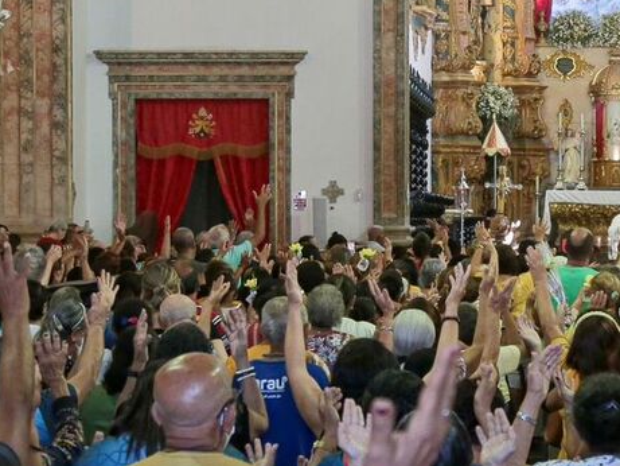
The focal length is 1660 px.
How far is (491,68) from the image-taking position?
32773 millimetres

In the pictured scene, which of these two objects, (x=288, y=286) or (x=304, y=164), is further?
(x=304, y=164)

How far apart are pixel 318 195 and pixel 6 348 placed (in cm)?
1682

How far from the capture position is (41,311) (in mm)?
8573

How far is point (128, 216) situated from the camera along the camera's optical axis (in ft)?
70.6

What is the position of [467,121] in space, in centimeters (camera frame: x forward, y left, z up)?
(3185, -303, 214)

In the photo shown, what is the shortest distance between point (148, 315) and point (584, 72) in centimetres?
2730

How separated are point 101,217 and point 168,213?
87cm

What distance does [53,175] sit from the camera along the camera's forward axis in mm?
19569

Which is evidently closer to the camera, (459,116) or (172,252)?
(172,252)

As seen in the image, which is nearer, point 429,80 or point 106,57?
point 106,57

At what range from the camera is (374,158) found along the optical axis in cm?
2152

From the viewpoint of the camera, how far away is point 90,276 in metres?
12.3

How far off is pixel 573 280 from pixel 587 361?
5.07m

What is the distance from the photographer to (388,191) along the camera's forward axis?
70.3ft

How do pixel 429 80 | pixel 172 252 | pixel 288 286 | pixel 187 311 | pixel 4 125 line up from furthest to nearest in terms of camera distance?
pixel 429 80 → pixel 4 125 → pixel 172 252 → pixel 187 311 → pixel 288 286

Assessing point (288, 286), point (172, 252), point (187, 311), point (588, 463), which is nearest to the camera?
point (588, 463)

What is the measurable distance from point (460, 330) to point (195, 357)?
3699 mm

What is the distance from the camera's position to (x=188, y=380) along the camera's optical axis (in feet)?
14.8

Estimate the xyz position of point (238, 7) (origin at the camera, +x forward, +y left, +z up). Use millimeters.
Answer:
(21688, 931, 2947)

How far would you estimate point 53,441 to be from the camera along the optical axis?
6092mm

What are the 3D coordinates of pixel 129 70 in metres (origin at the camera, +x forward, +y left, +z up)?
(21.47, 2.32, 2.09)

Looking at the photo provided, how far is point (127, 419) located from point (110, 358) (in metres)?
2.31
